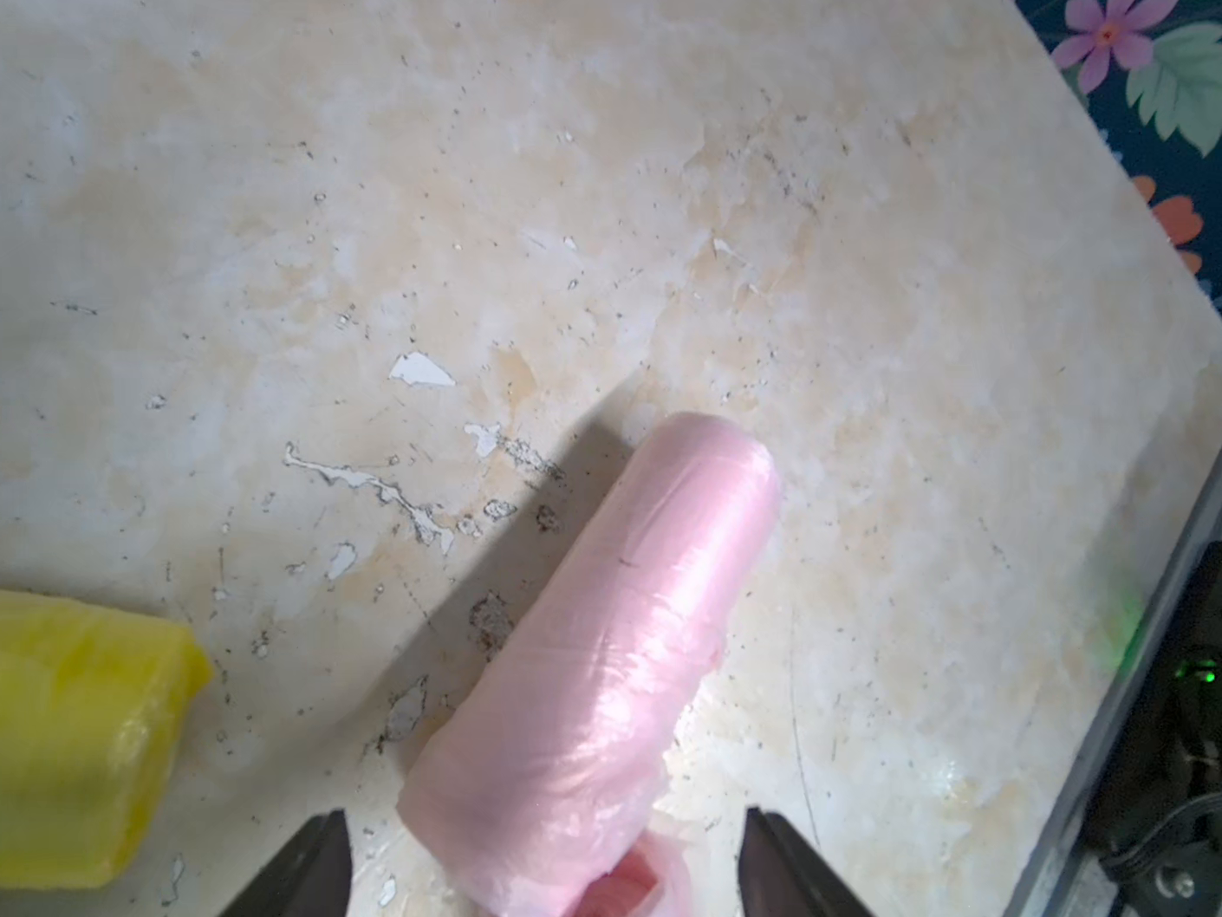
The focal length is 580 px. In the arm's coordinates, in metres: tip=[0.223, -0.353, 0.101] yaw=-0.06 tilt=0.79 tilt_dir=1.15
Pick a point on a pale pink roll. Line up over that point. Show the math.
Pale pink roll: pixel (535, 785)
Going straight down, the gripper lands at: (495, 795)
Error right in the image ≈ 0.009 m
Error up in the image ≈ 0.002 m
Image right, in the arm's axes = (cos(yaw), sin(yaw)) = (cos(-0.06), sin(-0.06)) = (0.998, -0.060)
Image up, in the arm's axes = (-sin(yaw), cos(yaw)) = (0.060, 0.998)
Move = error right × image right + error up × image up = 0.009 × (0.998, -0.060) + 0.002 × (0.060, 0.998) = (0.009, 0.001) m
Target = tip + move = (0.223, -0.353) + (0.009, 0.001) = (0.232, -0.352) m
Length of the move = √(0.009² + 0.001²) = 0.009 m
Lined up before moving (within 0.02 m)? 0.009 < 0.02, so yes
